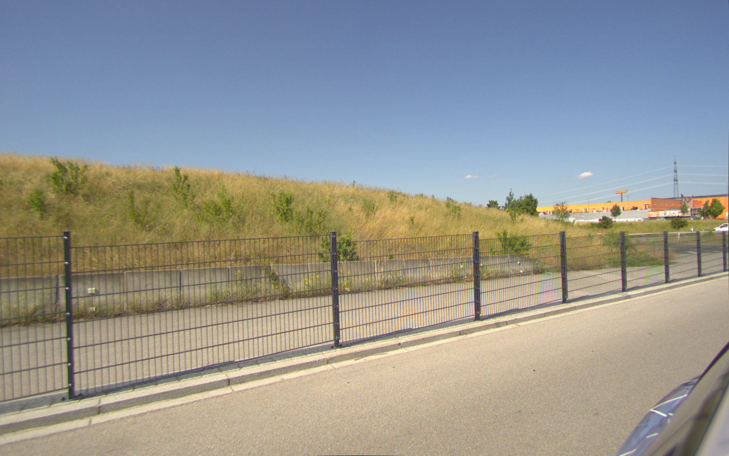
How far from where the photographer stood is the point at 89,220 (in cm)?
1253

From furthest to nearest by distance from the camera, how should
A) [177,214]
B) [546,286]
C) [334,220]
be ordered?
[334,220] → [177,214] → [546,286]

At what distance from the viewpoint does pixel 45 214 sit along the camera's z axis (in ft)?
38.2

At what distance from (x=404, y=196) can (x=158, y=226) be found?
1741 centimetres

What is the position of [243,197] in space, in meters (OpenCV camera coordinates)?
(-5.67, -1.23, 18.50)

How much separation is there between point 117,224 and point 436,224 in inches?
583

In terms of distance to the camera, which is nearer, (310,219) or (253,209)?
(310,219)

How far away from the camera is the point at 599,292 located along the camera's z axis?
8.88m

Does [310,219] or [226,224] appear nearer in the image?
[226,224]

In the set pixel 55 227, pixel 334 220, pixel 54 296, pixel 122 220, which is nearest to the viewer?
pixel 54 296

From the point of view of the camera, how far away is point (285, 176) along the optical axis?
84.9ft

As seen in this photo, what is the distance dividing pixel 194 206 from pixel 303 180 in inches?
448

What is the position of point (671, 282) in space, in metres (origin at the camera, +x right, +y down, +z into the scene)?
(8.10, 1.47, 9.78)

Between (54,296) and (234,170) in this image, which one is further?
(234,170)

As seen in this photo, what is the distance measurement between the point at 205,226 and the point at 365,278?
23.3ft

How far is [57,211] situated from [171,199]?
13.8 feet

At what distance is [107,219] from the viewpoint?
12663 mm

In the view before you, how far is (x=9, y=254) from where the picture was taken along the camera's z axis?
387 inches

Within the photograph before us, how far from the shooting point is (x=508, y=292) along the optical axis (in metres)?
9.34

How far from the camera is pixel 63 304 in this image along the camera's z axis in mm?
6790

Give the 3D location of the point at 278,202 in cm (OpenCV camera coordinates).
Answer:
(-355, -88, 1649)

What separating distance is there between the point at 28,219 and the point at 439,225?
657 inches

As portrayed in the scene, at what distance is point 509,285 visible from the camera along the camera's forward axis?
1061 centimetres
